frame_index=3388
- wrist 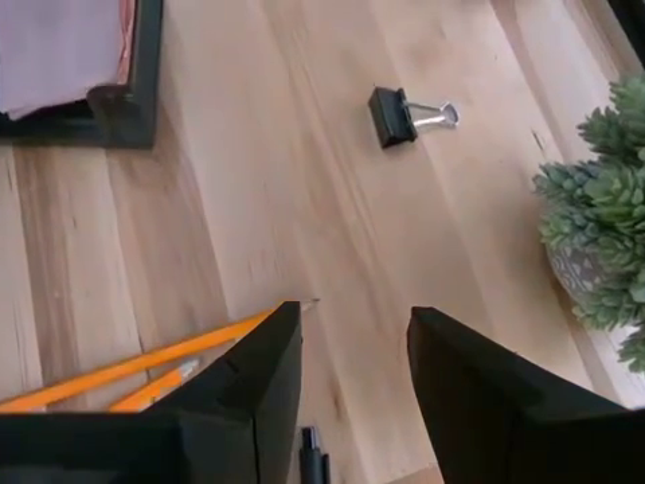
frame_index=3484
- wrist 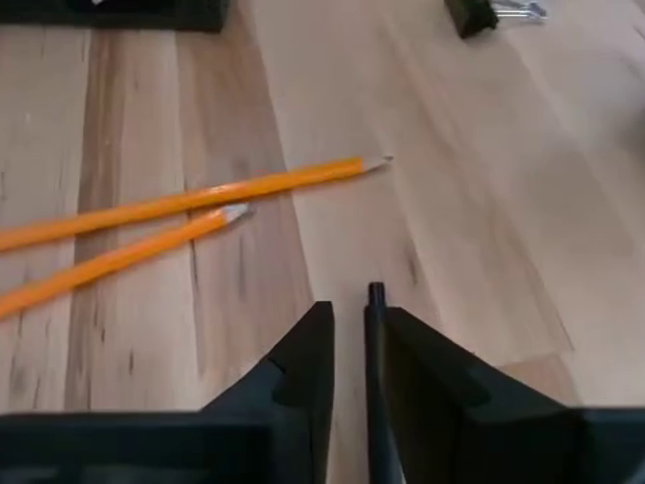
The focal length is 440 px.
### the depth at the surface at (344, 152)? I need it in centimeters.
19.5

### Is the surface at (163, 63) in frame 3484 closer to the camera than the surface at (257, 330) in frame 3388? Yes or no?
no

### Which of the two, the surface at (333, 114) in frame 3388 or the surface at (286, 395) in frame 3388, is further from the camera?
surface at (333, 114) in frame 3388

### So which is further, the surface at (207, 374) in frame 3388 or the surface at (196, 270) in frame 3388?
surface at (196, 270) in frame 3388

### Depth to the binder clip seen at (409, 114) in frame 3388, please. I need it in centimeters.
25.4

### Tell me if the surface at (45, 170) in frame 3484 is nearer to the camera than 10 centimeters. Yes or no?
no

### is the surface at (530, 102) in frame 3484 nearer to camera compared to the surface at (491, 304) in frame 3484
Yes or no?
no

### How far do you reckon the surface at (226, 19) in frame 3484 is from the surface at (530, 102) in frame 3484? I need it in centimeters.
16.6

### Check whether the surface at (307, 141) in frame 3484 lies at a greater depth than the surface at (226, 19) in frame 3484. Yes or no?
no

